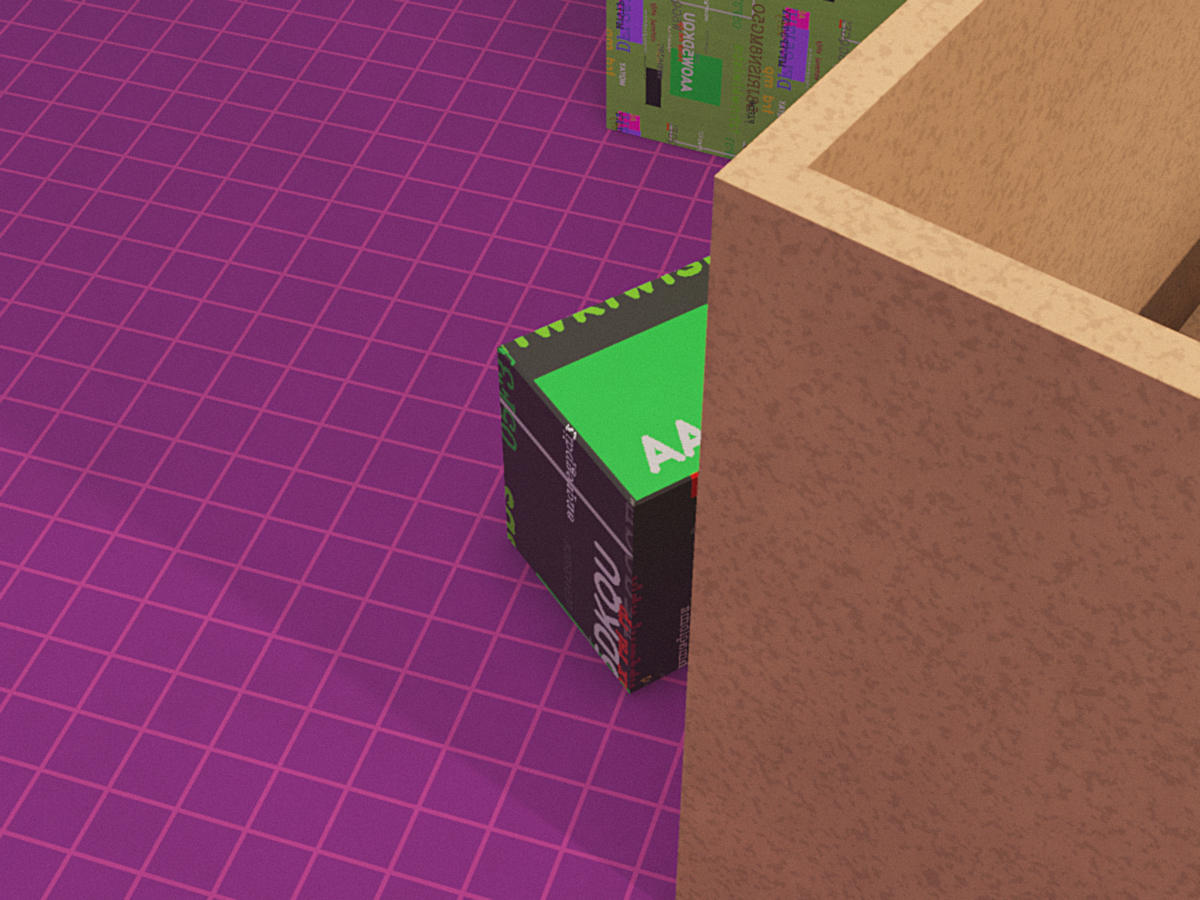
Query: Need the farther of the surface at (929, 206) and the surface at (639, 404) from the camera.
[a] the surface at (639, 404) [b] the surface at (929, 206)
Result: a
Query: What is the depth value of the surface at (745, 202)?
[a] 304.0 cm [b] 139.4 cm [c] 29.3 cm [d] 64.0 cm
Result: c
Query: How far are the surface at (639, 404) and the surface at (379, 209) from each other?
[a] 11.9 cm [b] 51.0 cm [c] 19.4 cm [d] 31.4 cm
Result: c
Query: Verify: the surface at (379, 209) has smaller depth from the camera than the surface at (1135, 667).
[a] No [b] Yes
Result: a
